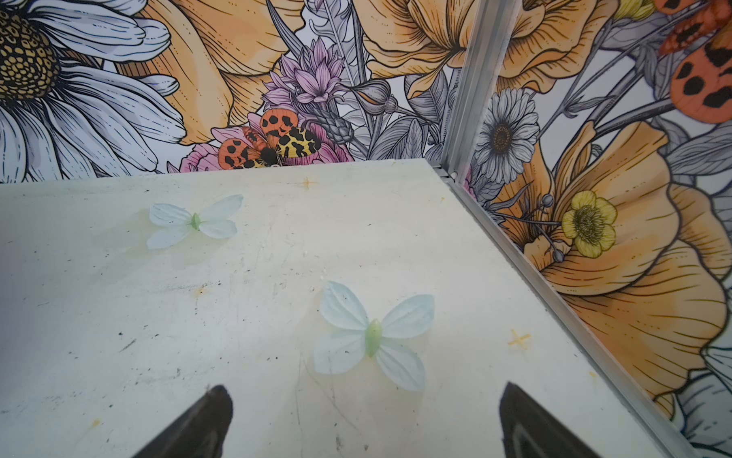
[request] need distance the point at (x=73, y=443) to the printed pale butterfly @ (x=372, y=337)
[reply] 7.9 in.
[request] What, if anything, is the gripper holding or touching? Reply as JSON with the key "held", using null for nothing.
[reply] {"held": null}
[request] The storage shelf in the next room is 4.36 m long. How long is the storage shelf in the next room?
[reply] 4.36 m
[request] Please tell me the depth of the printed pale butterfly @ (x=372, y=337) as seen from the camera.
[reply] 8.9 in.
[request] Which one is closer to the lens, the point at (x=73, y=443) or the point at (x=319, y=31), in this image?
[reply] The point at (x=73, y=443).
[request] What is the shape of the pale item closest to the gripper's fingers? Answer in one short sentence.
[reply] It is shaped like a butterfly with four spread wings.
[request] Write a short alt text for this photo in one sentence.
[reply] Two pale butterfly shapes on a scuffed white surface, with bold floral artwork behind and beside it.
